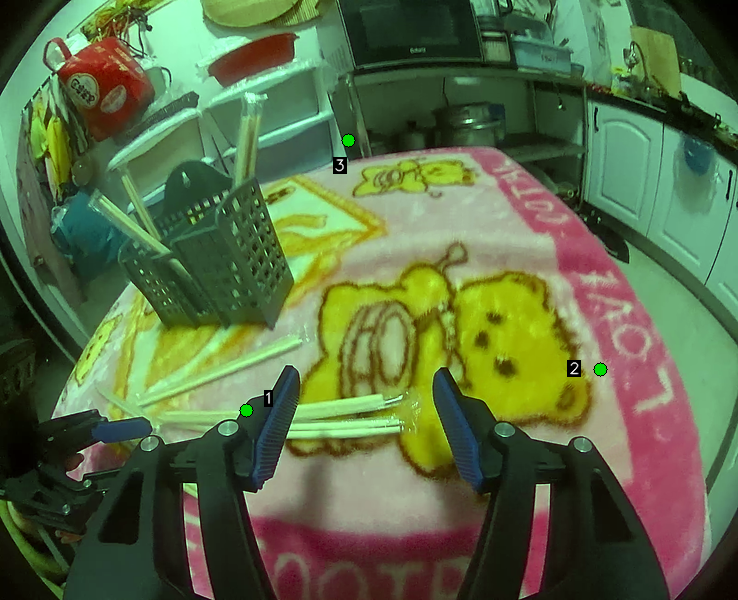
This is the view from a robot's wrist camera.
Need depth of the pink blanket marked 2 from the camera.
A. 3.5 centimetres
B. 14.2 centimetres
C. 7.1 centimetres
B.
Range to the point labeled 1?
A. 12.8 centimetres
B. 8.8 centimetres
B.
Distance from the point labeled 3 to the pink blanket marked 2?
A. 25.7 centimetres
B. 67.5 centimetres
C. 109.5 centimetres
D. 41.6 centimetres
C.
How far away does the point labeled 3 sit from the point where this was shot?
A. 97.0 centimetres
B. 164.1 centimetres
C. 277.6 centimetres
A.
